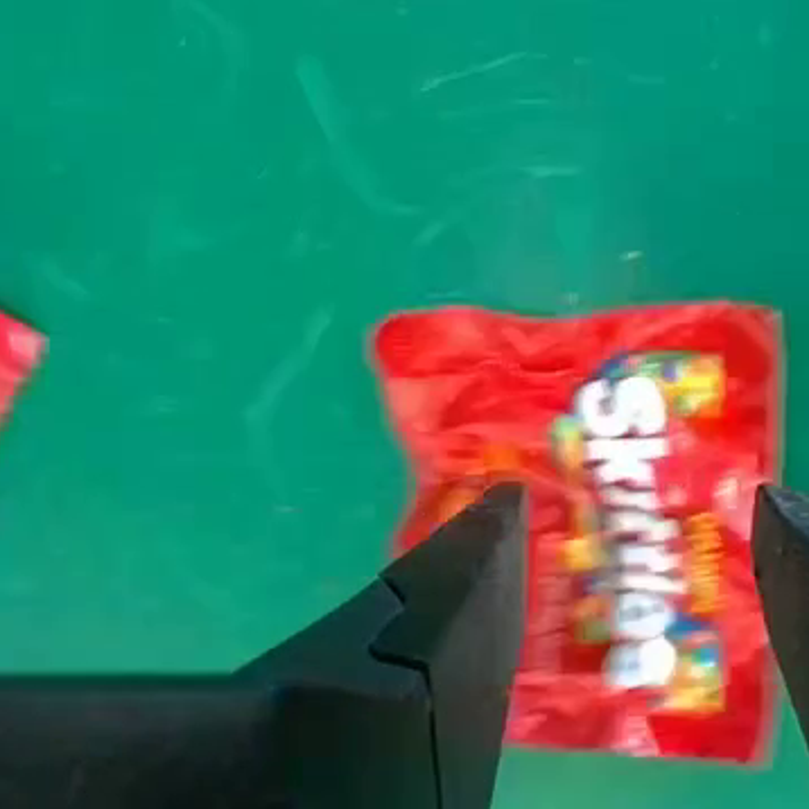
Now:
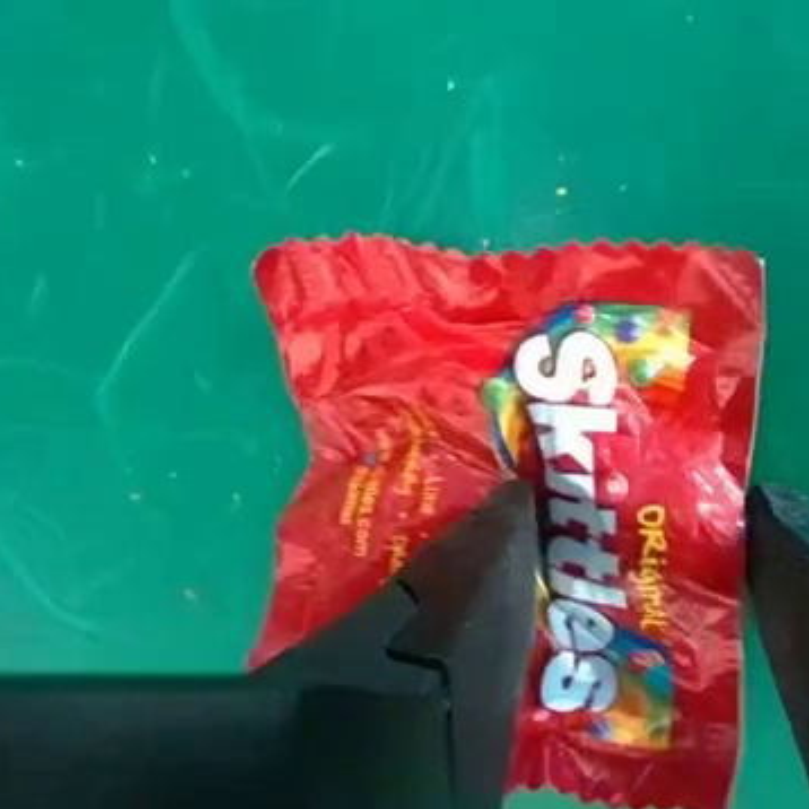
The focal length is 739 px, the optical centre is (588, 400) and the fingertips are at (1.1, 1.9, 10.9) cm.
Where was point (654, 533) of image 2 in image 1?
[711, 535]
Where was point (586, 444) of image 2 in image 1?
[644, 467]
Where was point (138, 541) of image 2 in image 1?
[286, 544]
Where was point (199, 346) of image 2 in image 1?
[335, 382]
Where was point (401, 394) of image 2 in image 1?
[490, 430]
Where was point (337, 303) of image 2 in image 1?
[437, 361]
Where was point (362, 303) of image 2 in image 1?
[458, 360]
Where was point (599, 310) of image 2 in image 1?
[647, 359]
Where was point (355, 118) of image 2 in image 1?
[462, 206]
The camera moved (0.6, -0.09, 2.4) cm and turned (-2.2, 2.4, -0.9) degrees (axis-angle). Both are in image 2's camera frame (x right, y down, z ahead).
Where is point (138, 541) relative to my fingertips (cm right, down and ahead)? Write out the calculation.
Same point in image 1: (286, 544)
Lens distortion: small
Corrected for the turn = (286, 544) rotated by (2.2, -2.4, 0.9) degrees = (249, 512)
Shift in x = 249 − 138 = 111 px
Pixels from centre = 249 − 588 = -339 px
Depth = (focal length × move right − pixels from centre × move ahead) / shift = (739 × 0.6 − (-339) × 2.4) / 111 = (443.4 − (-813.6)) / 111 = 1257 / 111 = 11.3 cm
Right of the camera = (x − centre x) × depth / focal length = (138 − 588) × 11.3 / 739 = -6.9 cm
Down from the camera = (y − centre y) × depth / focal length = (541 − 400) × 11.3 / 739 = 2.2 cm
Offset = (right, down, depth) − fingertips = (-6.9, 2.2, 11.3) − (1.1, 1.9, 10.9) = (-8.0, 0.3, 0.4) cm
If I closed now, would that point be between the fingertips? no
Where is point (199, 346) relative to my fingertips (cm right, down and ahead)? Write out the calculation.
Same point in image 1: (335, 382)
Lens distortion: small
Corrected for the turn = (335, 382) rotated by (2.2, -2.4, 0.9) degrees = (300, 349)
Shift in x = 300 − 199 = 101 px
Pixels from centre = 300 − 588 = -288 px
Depth = (focal length × move right − pixels from centre × move ahead) / shift = (739 × 0.6 − (-288) × 2.4) / 101 = (443.4 − (-691.2)) / 101 = 1134.6 / 101 = 11.2 cm
Right of the camera = (x − centre x) × depth / focal length = (199 − 588) × 11.2 / 739 = -5.9 cm
Down from the camera = (y − centre y) × depth / focal length = (346 − 400) × 11.2 / 739 = -0.8 cm
Offset = (right, down, depth) − fingertips = (-5.9, -0.8, 11.2) − (1.1, 1.9, 10.9) = (-7.0, -2.7, 0.3) cm
If I closed now, would that point be between the fingertips? no
